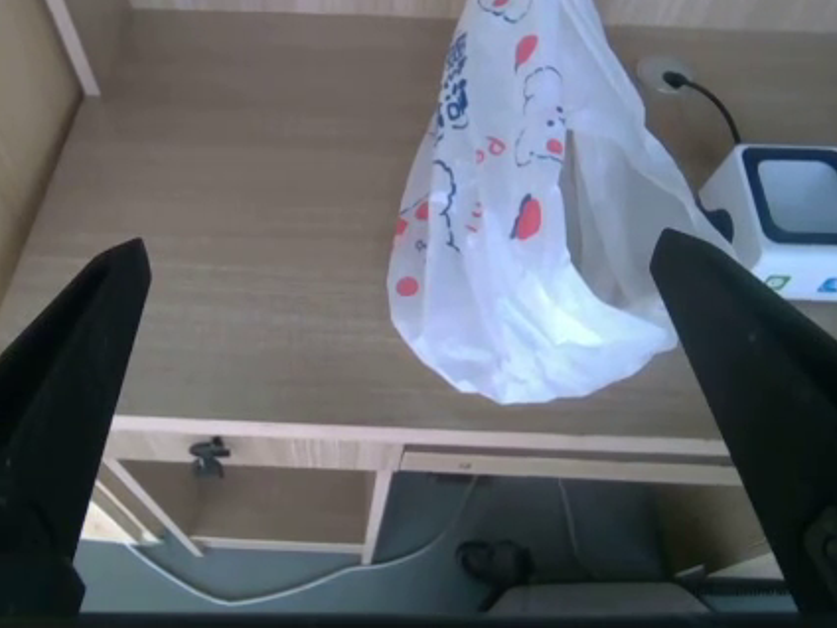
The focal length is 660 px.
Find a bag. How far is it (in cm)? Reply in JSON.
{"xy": [545, 194], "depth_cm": 40.0}
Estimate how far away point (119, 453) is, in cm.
56.3
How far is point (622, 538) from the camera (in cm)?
110.0
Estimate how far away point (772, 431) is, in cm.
9.3
